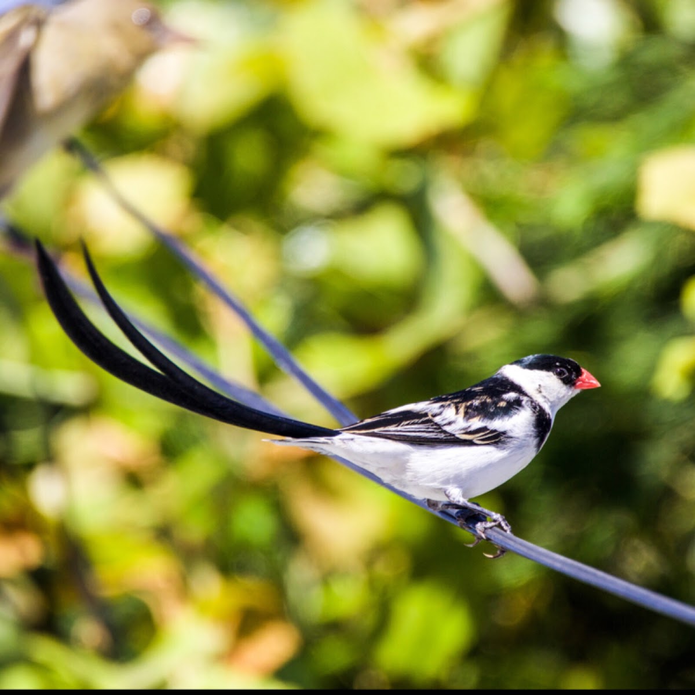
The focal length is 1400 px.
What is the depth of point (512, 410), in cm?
49.6
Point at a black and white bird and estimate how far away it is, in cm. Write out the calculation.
Pixel: (383, 442)
Edge pixels: (53, 313), (537, 450)
Apparent span = √((537 - 53)² + (450 - 313)²) = 503 px
Physical span ≈ 17.5 cm
Distance from the camera = focal length · physical span / apparent span = 1400 · 17.5 / 503 = 48.7 cm
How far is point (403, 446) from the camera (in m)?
0.497
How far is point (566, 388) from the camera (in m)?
0.481
